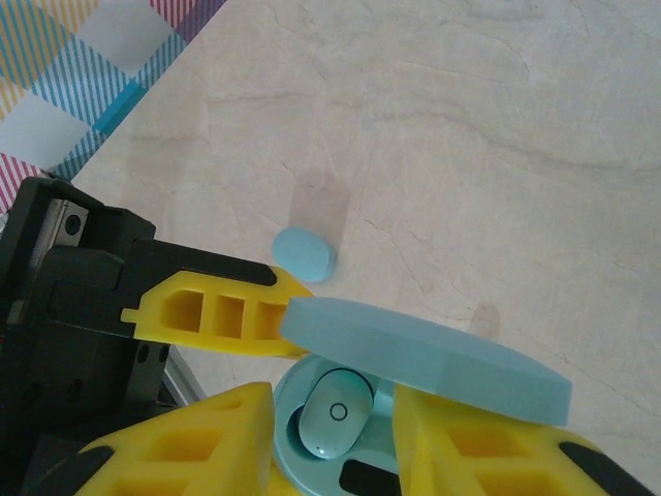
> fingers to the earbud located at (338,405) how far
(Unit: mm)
6 millimeters
